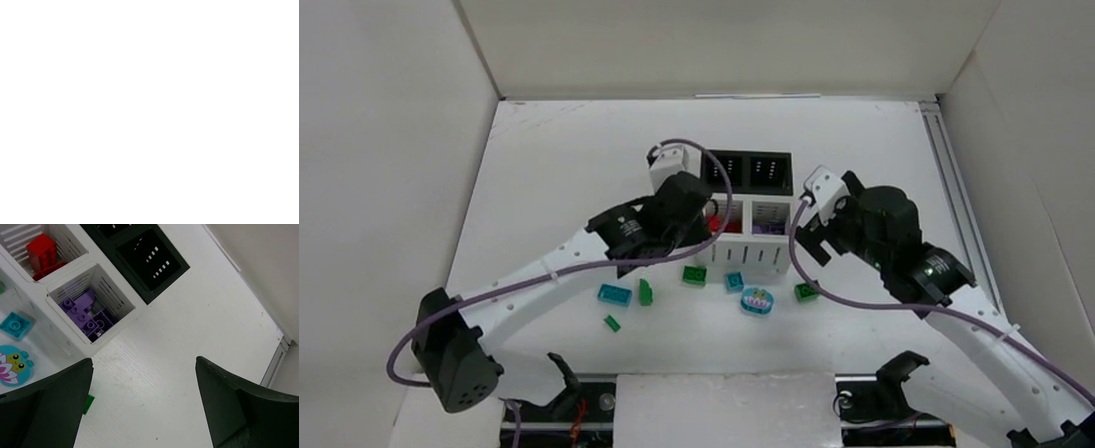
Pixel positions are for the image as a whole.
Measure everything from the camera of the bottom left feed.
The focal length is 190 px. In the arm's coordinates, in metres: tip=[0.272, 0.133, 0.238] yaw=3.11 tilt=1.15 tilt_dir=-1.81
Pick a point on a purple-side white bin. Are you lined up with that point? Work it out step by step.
Purple-side white bin: pixel (113, 294)
Spot straight below the gripper: (99, 372)
Error right in the image: about -0.004 m
Error up in the image: about 0.106 m
Image right, in the arm's axes = (cos(yaw), sin(yaw)) = (cos(3.11), sin(3.11)) = (-1.000, 0.032)
Image up, in the arm's axes = (-sin(yaw), cos(yaw)) = (-0.032, -1.000)
Move = error right * image right + error up * image up = -0.004 * (-1.000, 0.032) + 0.106 * (-0.032, -1.000) = (0.001, -0.106) m
Target = tip + move = (0.272, 0.133) + (0.001, -0.106) = (0.273, 0.027) m
Length of the move = sqrt(0.001^2 + (-0.106)^2) = 0.106 m
Lined up (within 0.02 m)? 0.106 >= 0.02, so no
